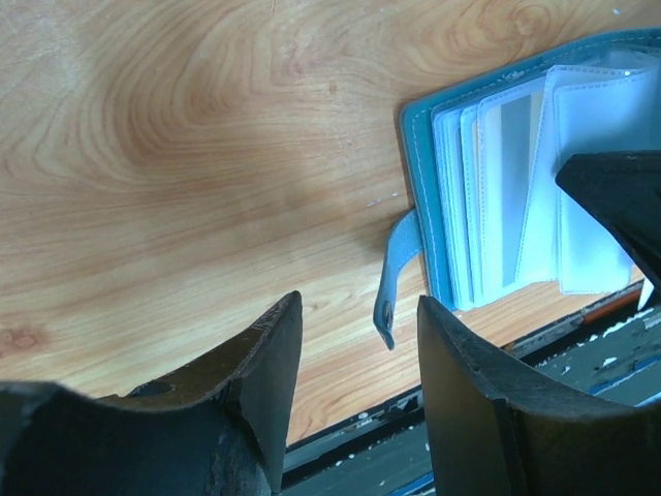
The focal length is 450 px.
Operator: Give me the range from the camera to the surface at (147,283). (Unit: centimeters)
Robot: around 15.5 centimeters
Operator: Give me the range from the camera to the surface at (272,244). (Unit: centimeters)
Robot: around 16.2 centimeters
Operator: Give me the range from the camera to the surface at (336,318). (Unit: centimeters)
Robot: around 19.2 centimeters
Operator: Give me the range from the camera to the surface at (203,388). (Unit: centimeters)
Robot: around 7.6 centimeters
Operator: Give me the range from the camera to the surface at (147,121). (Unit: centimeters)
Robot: around 12.9 centimeters
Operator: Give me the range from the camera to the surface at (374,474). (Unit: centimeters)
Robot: around 27.0 centimeters
